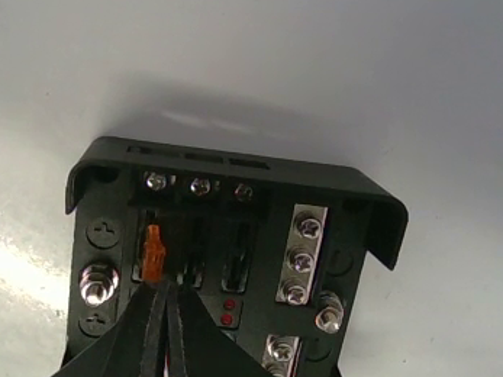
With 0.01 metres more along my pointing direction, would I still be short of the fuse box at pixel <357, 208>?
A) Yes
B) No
A)
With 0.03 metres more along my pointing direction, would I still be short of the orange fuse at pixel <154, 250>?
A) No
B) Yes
A)
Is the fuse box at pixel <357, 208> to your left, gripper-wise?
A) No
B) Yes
A)
